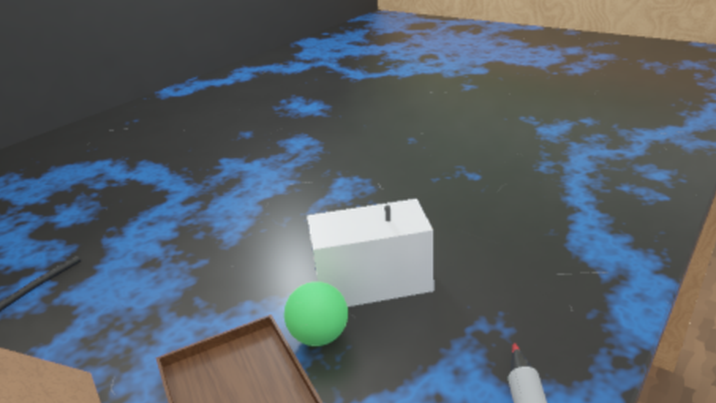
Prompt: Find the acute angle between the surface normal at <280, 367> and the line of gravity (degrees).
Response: 0 degrees

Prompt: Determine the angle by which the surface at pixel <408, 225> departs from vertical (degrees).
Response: 89 degrees

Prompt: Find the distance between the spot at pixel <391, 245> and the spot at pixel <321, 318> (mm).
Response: 68 millimetres

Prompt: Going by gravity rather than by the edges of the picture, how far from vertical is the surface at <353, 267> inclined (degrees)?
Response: 0 degrees

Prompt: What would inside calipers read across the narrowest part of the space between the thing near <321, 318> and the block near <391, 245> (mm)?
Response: 5 millimetres

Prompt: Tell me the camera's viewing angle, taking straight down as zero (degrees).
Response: 60 degrees

